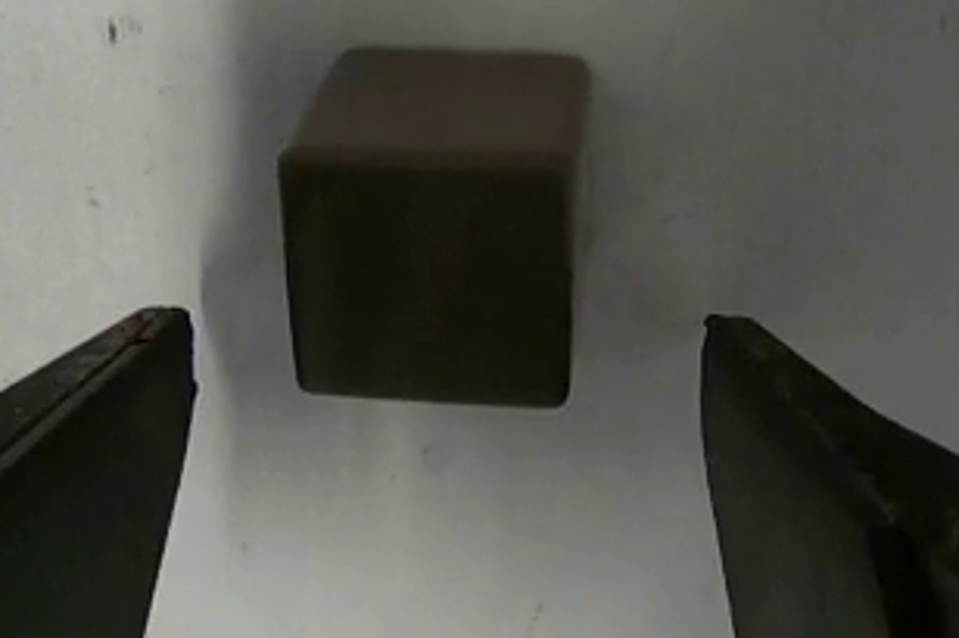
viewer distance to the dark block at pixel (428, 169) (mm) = 116
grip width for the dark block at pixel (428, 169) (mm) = 28
